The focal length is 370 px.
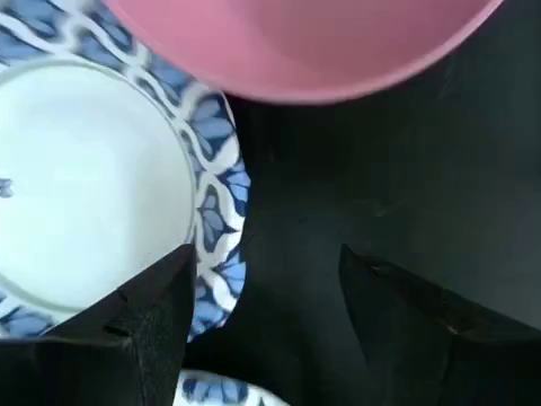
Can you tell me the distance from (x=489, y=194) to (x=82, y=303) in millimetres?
223

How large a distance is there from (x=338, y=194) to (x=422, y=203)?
0.144 feet

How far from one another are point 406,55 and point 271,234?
0.351 ft

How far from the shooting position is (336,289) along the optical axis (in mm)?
204

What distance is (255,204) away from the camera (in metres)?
0.193

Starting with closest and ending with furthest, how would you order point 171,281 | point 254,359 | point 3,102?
point 171,281
point 3,102
point 254,359

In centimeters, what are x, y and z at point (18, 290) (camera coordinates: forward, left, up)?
(18.7, 13.5, -4.7)

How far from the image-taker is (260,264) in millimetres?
199

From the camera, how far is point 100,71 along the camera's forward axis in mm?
172

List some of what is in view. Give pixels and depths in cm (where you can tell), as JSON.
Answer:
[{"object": "pink bowl", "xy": [301, 45]}, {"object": "patterned bowl", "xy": [64, 193], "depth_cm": 18.3}]

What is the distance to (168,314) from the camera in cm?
7.3

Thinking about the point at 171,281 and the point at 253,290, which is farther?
the point at 253,290

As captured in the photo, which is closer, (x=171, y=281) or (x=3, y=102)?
(x=171, y=281)

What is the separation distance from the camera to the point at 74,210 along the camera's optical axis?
18.5 cm

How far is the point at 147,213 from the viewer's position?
18.6 cm

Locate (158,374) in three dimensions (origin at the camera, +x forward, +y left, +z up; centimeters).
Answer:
(6.9, 2.2, -3.3)

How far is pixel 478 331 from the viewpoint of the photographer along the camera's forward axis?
0.210 ft
